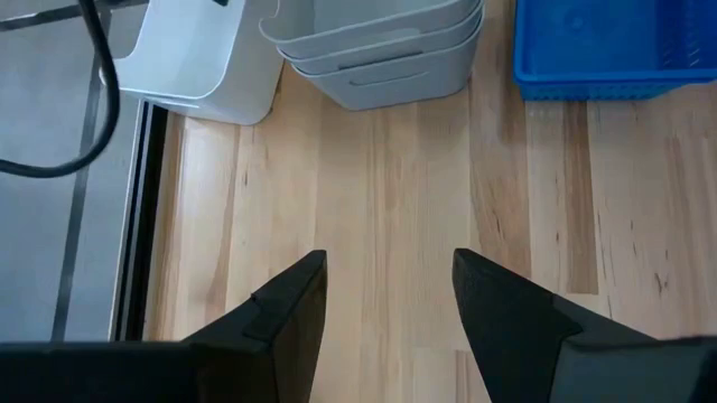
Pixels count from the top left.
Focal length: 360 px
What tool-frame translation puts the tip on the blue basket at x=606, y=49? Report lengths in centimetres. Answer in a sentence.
17.9 cm to the right, 7.3 cm up and 20.6 cm forward to get there.

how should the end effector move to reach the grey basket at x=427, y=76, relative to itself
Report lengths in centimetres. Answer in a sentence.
The move is 3.8 cm to the right, 5.3 cm up and 18.7 cm forward.

